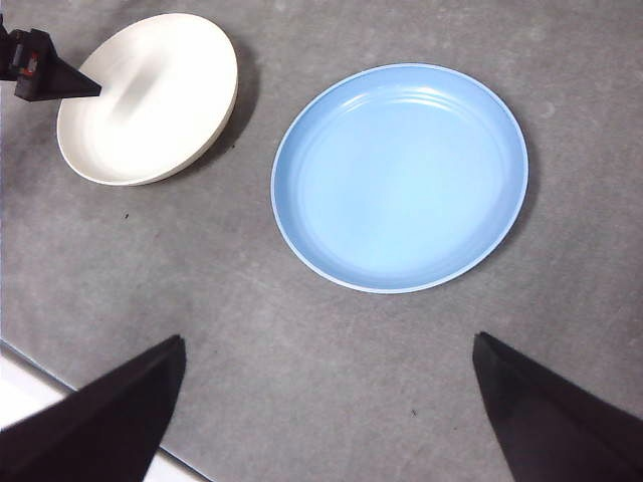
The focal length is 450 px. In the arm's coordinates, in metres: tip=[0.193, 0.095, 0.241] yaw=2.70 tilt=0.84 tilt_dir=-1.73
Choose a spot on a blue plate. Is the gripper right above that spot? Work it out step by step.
Blue plate: at (402, 177)
Where the gripper would land: (421, 409)
Offset right in the image: about 0.000 m
Offset up in the image: about 0.180 m
Image right, in the arm's axes = (cos(yaw), sin(yaw)) = (cos(2.70), sin(2.70)) = (-0.904, 0.427)
Image up, in the arm's axes = (-sin(yaw), cos(yaw)) = (-0.427, -0.904)
Move = offset right * image right + offset up * image up = 0.000 * (-0.904, 0.427) + 0.180 * (-0.427, -0.904) = (-0.077, -0.163) m
Goal = tip + move = (0.193, 0.095) + (-0.077, -0.163) = (0.116, -0.068) m
Length of the move = sqrt((-0.077)^2 + (-0.163)^2) = 0.180 m
Lined up (within 0.02 m)? 0.180 >= 0.02, so no
